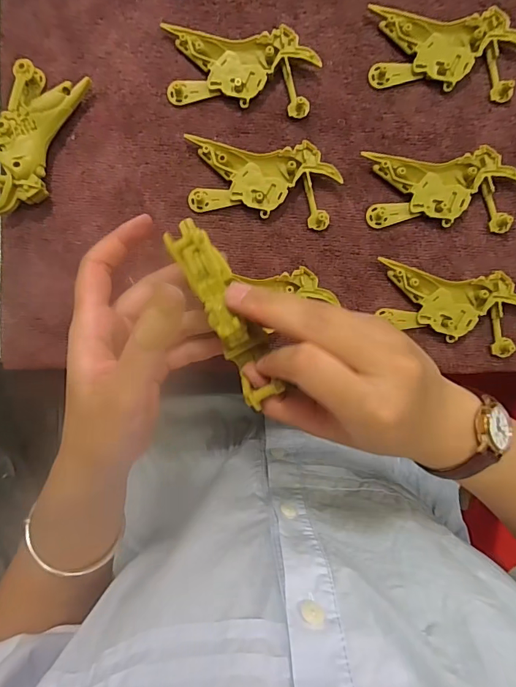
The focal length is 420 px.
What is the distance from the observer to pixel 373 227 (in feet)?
0.964

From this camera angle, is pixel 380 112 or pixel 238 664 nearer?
pixel 238 664

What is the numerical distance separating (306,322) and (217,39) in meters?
0.221

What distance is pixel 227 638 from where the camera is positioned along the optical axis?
0.626ft

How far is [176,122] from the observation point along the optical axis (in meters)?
0.285

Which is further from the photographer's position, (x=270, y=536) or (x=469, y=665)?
(x=270, y=536)

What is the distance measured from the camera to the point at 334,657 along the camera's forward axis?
187 mm

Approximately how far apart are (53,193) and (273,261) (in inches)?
6.33

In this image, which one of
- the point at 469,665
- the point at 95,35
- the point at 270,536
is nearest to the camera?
the point at 469,665

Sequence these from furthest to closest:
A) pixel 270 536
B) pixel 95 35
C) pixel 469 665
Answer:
1. pixel 95 35
2. pixel 270 536
3. pixel 469 665

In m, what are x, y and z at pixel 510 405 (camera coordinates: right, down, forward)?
(0.362, 0.088, 0.617)

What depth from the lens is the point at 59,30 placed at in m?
0.278

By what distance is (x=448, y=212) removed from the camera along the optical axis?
289mm

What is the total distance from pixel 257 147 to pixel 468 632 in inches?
11.76

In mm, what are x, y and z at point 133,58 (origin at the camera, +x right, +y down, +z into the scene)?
(-85, -195, 280)

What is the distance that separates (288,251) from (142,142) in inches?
4.99

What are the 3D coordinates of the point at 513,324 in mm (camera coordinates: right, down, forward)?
(175, -13, 296)

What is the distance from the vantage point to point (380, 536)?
25.5cm

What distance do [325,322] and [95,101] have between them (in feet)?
0.765

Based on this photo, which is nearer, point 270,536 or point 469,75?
point 270,536

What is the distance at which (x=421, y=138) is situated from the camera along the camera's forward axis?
11.56 inches

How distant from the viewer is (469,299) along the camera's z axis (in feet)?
0.973

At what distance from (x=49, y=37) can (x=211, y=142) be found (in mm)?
134
